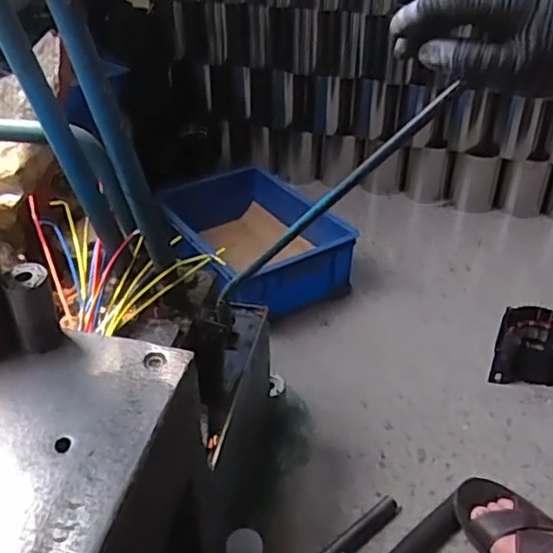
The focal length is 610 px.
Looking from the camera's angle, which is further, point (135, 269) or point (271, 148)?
point (271, 148)

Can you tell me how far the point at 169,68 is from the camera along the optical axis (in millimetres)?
1600

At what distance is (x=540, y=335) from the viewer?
1.150 meters

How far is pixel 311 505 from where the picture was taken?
35.51 inches

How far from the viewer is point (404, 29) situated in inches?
16.46

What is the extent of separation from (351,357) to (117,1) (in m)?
1.009

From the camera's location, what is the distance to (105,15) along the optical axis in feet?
4.626

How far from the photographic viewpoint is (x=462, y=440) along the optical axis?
3.282 feet

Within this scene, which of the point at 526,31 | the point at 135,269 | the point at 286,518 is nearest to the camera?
the point at 526,31

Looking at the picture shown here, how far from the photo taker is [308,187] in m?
1.732

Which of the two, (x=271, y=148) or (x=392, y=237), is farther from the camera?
(x=271, y=148)

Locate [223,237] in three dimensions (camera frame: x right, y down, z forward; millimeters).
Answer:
(-129, -95, 1474)

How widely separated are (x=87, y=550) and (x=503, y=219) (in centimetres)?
139.0

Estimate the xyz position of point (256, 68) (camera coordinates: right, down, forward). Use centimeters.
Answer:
(-5.2, -53.9, 155.9)

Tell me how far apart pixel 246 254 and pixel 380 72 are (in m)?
0.553

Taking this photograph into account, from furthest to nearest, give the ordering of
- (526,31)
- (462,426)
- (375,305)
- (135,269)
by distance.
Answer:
(375,305) → (462,426) → (135,269) → (526,31)

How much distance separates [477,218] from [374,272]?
37.5 centimetres

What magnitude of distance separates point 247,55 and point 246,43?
3.5cm

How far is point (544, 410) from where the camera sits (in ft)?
3.463

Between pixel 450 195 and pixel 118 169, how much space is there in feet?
3.847

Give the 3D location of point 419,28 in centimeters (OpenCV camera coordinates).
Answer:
(9.8, -17.0, 41.3)

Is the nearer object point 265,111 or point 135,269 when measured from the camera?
point 135,269

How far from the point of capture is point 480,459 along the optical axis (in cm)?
96.6
